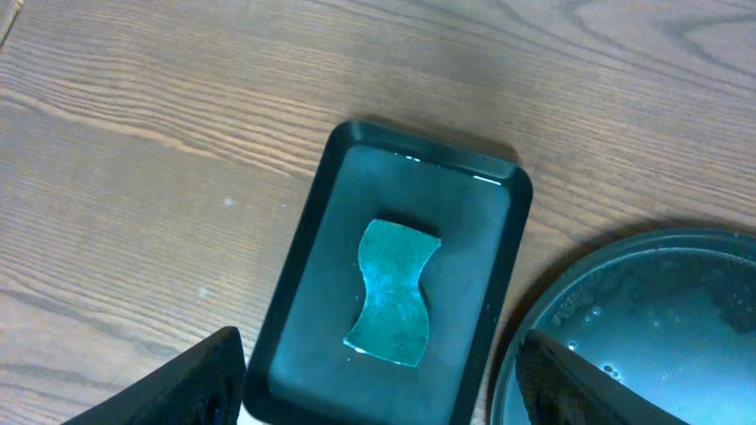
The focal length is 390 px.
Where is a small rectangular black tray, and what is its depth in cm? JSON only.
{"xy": [496, 190], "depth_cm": 37.0}
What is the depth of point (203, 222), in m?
0.385
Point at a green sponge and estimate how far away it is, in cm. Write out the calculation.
Pixel: (392, 289)
Edge pixels: (383, 359), (404, 226)
Span in the image = sqrt((404 - 383)**2 + (359 - 226)**2) = 135 px
True span ~ 11.4 cm
Depth = focal length * true span / span in the image = 390 * 11.4 / 135 = 32.9 cm
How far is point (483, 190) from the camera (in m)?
0.371
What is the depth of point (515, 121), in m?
0.382
